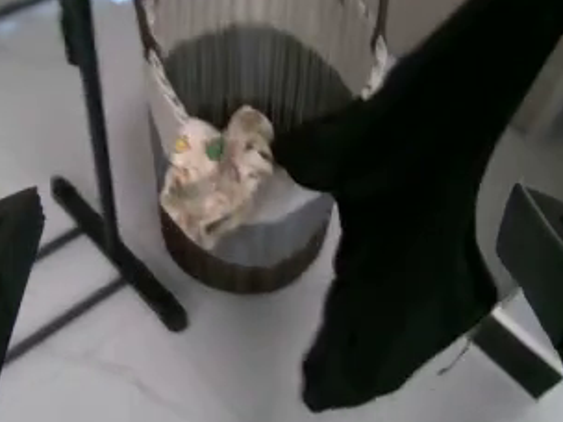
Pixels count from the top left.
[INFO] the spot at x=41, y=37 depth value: 145.7 cm.
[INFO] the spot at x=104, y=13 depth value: 155.4 cm.
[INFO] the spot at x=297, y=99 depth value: 113.6 cm.
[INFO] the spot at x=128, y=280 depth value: 103.5 cm.
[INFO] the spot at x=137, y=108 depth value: 134.9 cm.
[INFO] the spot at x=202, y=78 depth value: 110.6 cm.
